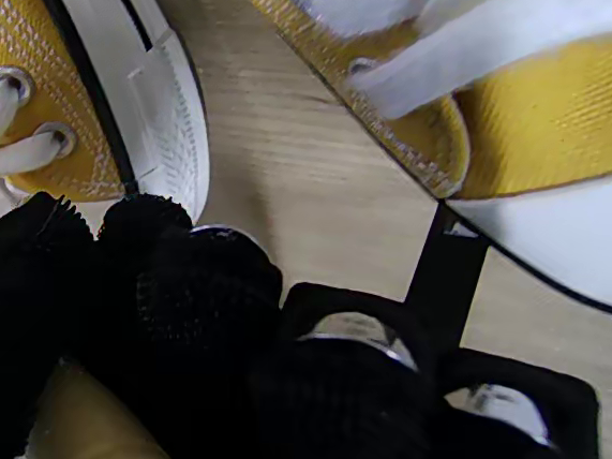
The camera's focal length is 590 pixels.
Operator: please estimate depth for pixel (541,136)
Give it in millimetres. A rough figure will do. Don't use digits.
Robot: Ninety-three millimetres
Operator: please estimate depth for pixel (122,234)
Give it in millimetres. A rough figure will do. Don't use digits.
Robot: Ninety-five millimetres
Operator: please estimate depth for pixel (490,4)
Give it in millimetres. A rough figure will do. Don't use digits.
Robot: Seventy-six millimetres
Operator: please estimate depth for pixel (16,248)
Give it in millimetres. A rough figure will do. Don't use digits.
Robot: Seventy-eight millimetres
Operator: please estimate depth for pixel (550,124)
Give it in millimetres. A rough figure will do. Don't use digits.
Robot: Ninety-one millimetres
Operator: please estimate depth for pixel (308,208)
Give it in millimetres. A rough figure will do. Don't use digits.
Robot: Two hundred thirteen millimetres
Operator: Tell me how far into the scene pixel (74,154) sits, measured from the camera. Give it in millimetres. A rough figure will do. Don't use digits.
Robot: One hundred thirty-nine millimetres
